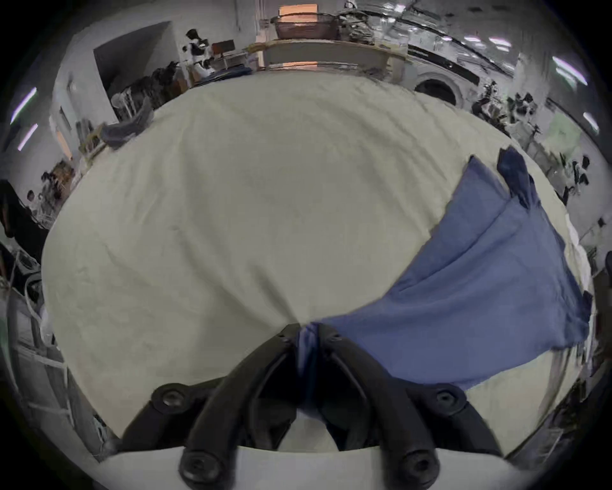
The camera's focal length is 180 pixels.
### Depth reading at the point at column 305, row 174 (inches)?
about 6.8in

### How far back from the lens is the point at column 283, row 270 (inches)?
about 5.0in

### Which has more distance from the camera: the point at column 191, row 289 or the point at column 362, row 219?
the point at column 362, row 219

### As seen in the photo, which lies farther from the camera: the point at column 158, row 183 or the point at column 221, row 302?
the point at column 158, row 183

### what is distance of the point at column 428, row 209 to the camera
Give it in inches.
about 6.2in

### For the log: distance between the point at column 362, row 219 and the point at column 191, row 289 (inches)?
about 5.9in

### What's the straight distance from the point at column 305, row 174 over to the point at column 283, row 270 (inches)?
about 3.9in

